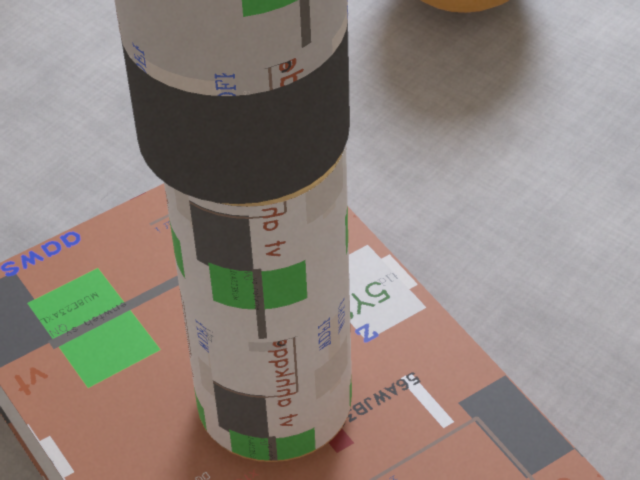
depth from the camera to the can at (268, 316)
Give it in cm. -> 47.3 cm.
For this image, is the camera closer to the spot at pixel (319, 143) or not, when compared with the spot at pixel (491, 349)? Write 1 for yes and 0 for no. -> 1
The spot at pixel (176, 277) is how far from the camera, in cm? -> 59.0 cm.
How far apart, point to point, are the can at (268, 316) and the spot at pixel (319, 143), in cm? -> 6.9 cm.
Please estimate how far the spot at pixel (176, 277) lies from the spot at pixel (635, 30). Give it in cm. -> 26.0 cm.
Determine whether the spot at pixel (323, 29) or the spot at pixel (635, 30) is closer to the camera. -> The spot at pixel (323, 29).
